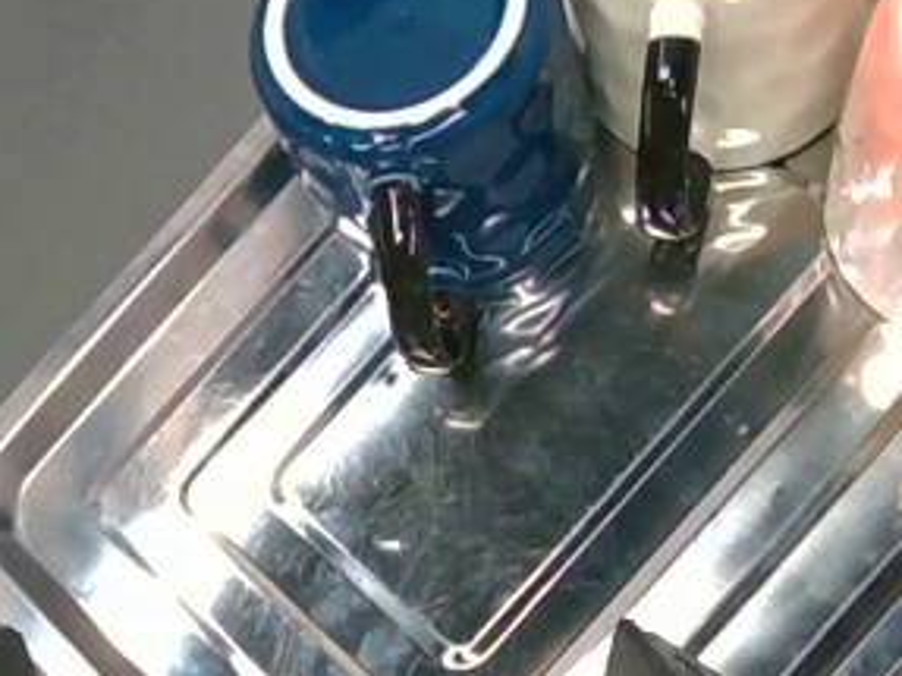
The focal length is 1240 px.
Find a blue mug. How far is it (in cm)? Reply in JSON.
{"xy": [416, 64], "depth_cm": 31.4}
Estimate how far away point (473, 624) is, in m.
0.36
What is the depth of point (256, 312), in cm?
40.4
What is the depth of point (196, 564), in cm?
38.7
